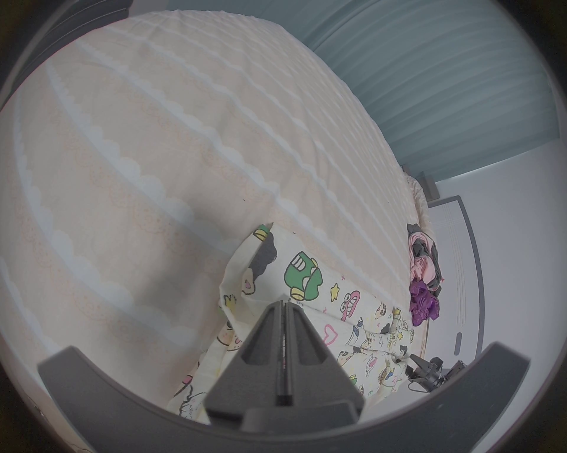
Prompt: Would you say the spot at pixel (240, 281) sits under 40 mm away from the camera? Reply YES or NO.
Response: NO

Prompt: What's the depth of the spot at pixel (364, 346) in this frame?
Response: 179 mm

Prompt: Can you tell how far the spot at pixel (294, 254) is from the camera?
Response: 137 mm

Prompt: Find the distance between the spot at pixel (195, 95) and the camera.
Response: 129 mm

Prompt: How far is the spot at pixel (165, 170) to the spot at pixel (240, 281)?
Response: 108 mm

